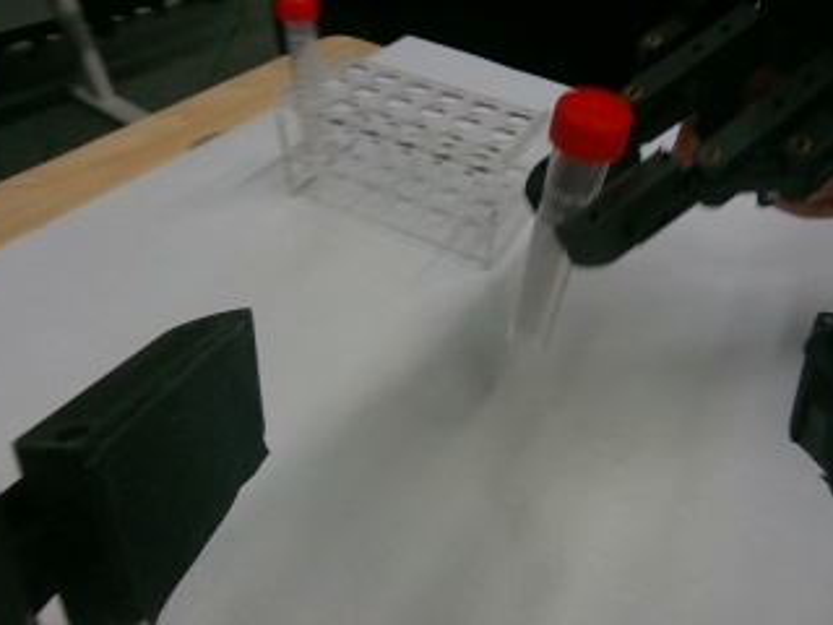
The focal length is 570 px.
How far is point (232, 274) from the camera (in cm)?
33.6
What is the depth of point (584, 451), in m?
0.274
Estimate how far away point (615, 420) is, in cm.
28.8
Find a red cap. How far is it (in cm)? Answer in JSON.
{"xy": [594, 115], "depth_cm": 14.9}
